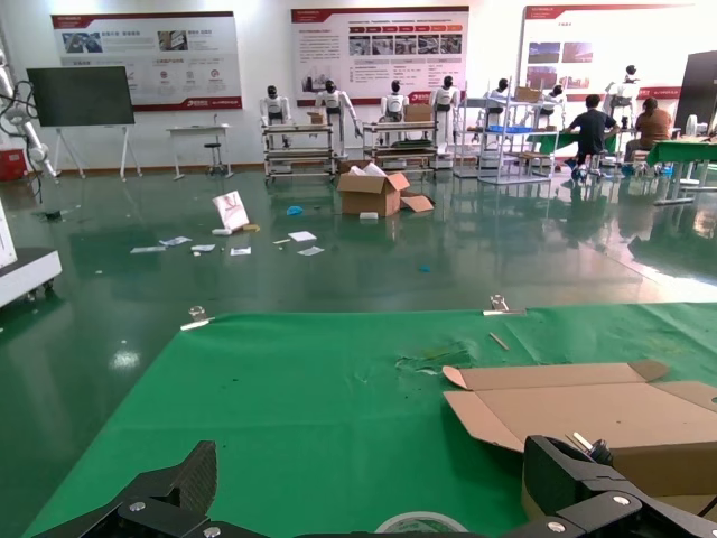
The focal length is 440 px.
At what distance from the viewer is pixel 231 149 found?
599.8 centimetres

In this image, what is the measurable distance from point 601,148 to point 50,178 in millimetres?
6830

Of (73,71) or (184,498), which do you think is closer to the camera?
(184,498)

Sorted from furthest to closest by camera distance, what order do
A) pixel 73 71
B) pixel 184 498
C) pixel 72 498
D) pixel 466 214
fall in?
pixel 73 71 > pixel 466 214 > pixel 72 498 > pixel 184 498

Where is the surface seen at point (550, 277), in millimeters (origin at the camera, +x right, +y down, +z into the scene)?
(1271, 69, 2853)

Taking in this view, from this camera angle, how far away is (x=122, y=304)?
2480 mm

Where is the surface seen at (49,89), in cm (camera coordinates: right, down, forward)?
(-376.0, -218.6, 534.6)

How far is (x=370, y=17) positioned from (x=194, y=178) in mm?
3070

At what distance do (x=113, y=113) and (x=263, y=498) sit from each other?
6.336 meters

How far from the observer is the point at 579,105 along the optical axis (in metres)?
5.581

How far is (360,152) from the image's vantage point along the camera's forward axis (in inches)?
220.53

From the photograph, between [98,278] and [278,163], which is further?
[278,163]

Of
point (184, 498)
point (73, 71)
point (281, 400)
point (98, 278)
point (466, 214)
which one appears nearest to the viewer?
point (184, 498)

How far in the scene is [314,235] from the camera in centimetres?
368.2

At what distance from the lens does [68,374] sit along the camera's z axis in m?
1.792

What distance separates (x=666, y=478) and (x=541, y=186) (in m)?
5.334

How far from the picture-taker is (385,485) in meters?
0.452

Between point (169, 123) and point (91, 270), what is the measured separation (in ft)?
11.304

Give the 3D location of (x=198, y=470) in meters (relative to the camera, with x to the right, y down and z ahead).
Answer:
(-0.047, 0.062, 0.132)

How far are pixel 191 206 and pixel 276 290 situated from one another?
240.4cm

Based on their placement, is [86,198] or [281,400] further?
[86,198]

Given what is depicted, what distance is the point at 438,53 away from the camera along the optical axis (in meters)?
5.657

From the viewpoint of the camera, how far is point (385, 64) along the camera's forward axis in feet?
18.625
